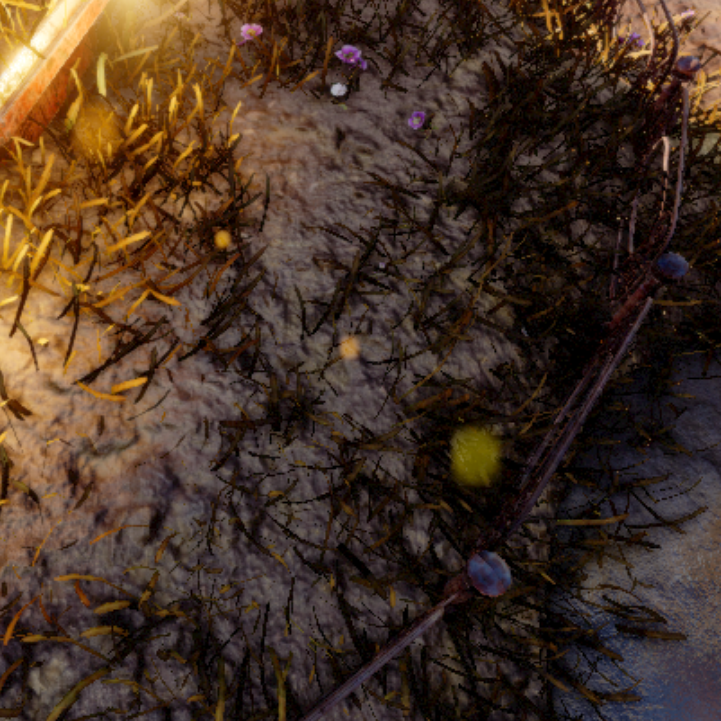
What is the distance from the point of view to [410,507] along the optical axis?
3.03 meters

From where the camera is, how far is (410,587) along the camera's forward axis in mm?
3088

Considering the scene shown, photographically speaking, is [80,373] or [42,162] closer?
[80,373]

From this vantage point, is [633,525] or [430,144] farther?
[430,144]

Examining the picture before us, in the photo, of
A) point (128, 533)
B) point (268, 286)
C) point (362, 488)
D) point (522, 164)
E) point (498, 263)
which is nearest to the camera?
point (128, 533)

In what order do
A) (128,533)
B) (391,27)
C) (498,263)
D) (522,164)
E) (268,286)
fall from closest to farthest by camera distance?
(128,533)
(268,286)
(498,263)
(522,164)
(391,27)

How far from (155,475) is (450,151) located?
3231 millimetres

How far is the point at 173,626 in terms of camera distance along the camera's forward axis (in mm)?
2601

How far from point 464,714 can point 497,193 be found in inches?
116

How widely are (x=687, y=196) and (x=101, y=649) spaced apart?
15.6 ft

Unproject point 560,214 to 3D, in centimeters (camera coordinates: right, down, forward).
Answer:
(144, -110, 440)

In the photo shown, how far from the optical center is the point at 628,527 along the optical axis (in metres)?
4.12

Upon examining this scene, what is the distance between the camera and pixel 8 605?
2.16 m

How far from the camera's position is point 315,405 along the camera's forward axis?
3.12m

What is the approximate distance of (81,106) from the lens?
12.9 ft

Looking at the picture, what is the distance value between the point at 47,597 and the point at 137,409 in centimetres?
87

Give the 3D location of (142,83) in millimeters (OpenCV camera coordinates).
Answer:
(-1740, -2220, 4172)

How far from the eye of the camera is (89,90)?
4.40 meters

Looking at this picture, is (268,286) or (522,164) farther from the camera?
(522,164)

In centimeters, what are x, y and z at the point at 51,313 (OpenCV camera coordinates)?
(-165, -25, 286)

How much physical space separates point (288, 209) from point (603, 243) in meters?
2.37

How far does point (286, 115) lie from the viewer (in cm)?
451

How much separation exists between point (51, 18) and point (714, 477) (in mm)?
5256
